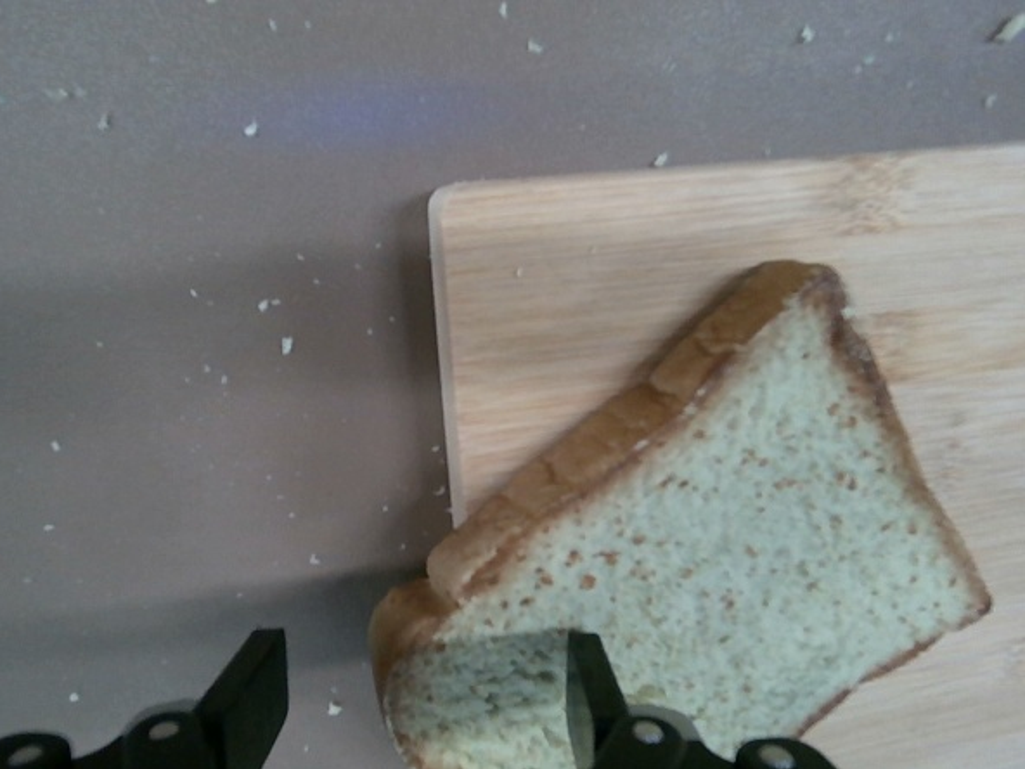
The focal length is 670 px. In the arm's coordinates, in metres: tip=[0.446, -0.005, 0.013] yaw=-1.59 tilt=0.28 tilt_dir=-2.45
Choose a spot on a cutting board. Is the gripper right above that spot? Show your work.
Cutting board: at (565, 277)
Going straight down, the gripper lands at: (431, 662)
Gap right in the picture: about 0.032 m
Gap up in the picture: about 0.091 m
Picture right, in the arm's axes = (cos(yaw), sin(yaw)) = (cos(-1.59), sin(-1.59)) = (-0.019, -1.000)
Picture up, in the arm's axes = (-sin(yaw), cos(yaw)) = (1.000, -0.019)
Move = gap right * picture right + gap up * picture up = 0.032 * (-0.019, -1.000) + 0.091 * (1.000, -0.019) = (0.090, -0.034) m
Target = tip + move = (0.446, -0.005) + (0.090, -0.034) = (0.536, -0.039) m
Length of the move = sqrt(0.090^2 + (-0.034)^2) = 0.096 m
Lined up (within 0.02 m)? 0.096 >= 0.02, so no
